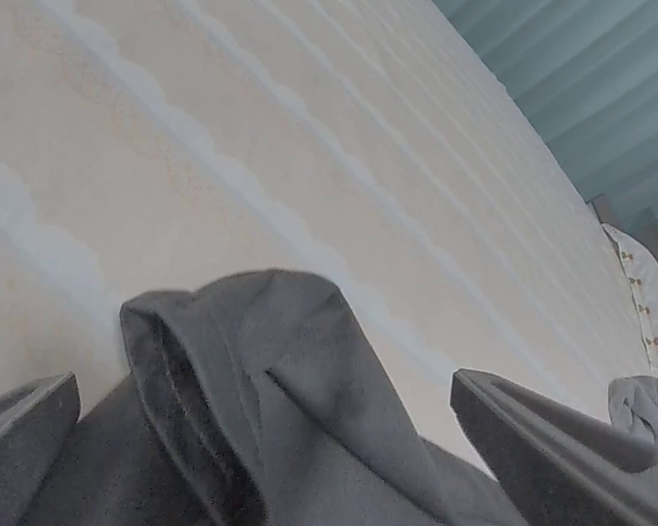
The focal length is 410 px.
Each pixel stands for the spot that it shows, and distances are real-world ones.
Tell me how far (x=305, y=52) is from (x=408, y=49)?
10.00 inches

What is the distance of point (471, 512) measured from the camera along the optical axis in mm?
180

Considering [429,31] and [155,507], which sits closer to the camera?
[155,507]

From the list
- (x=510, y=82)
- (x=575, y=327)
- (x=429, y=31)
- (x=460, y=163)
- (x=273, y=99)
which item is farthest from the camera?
(x=510, y=82)

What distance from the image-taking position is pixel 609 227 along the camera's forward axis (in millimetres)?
1202

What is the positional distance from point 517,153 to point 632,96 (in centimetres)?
95.8

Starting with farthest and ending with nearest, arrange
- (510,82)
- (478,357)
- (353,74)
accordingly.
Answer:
(510,82) → (353,74) → (478,357)

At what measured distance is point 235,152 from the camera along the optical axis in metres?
0.17

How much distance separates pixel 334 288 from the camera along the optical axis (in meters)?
0.17

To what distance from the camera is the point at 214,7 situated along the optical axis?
0.20m

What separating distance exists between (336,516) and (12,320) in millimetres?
119

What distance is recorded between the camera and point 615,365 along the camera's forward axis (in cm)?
55.8

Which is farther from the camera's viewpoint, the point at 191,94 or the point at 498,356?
the point at 498,356

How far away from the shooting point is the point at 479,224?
34.6 cm

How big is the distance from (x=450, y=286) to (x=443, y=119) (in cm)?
22.4

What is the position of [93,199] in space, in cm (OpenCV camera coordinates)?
(-7.4, -1.8, 11.4)

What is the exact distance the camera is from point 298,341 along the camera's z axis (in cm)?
15.0

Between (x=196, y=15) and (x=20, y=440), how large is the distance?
209mm

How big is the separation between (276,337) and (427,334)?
4.10 inches

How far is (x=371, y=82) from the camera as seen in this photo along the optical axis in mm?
310

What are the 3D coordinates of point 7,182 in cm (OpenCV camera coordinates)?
(-9.3, -2.0, 9.4)

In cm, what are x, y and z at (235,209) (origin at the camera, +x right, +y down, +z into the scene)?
(-3.7, -2.1, 15.6)

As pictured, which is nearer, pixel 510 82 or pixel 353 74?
pixel 353 74
